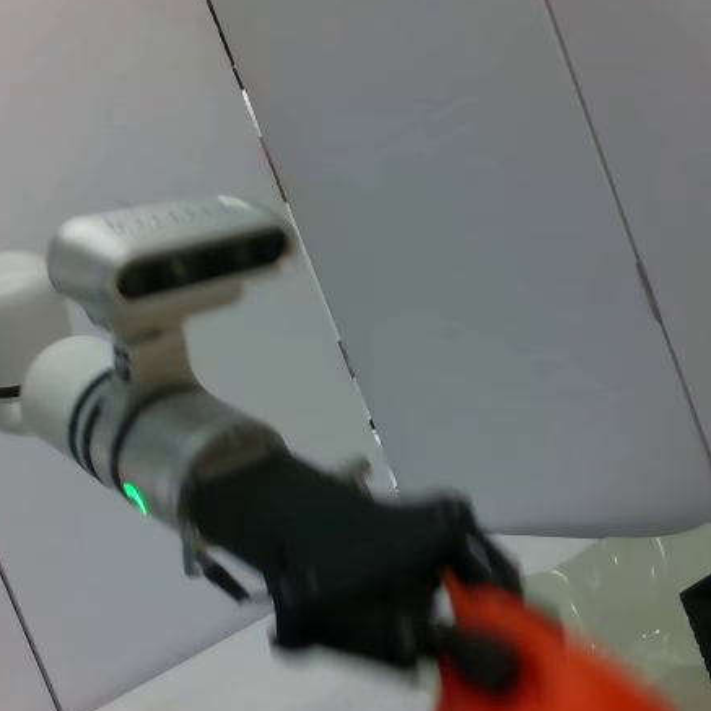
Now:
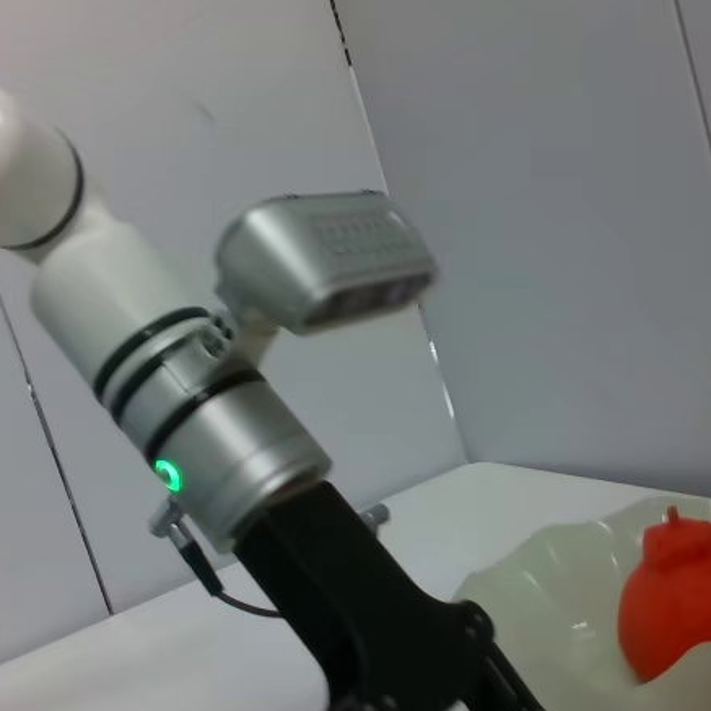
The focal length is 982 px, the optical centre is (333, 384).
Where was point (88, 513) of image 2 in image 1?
[36, 622]
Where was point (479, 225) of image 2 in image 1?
[406, 299]
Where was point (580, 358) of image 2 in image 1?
[516, 418]
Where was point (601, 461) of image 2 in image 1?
[547, 517]
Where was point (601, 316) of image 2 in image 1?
[532, 375]
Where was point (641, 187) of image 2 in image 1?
[557, 248]
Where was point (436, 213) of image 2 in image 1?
[364, 292]
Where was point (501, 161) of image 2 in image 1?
[422, 237]
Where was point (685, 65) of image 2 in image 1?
[585, 132]
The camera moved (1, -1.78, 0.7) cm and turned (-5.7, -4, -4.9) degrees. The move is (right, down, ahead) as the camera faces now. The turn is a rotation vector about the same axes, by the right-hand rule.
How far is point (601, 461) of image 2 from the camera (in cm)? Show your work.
Match in image 1: (547, 517)
Lens distortion: small
Corrected for the turn = (547, 517) rotated by (5.7, 4, 4.9) degrees = (609, 441)
Parallax in y = 441 - 461 = -20 px
Pixels from centre = 441 - 384 = 57 px
Depth = (focal length * move down - pixels from centre * move ahead) / parallax = (982 * (-1.78) - 57 * 0.7) / (-20) = (-1747.96 - 39.9) / (-20) = -1787.86 / (-20) = 89.4 cm
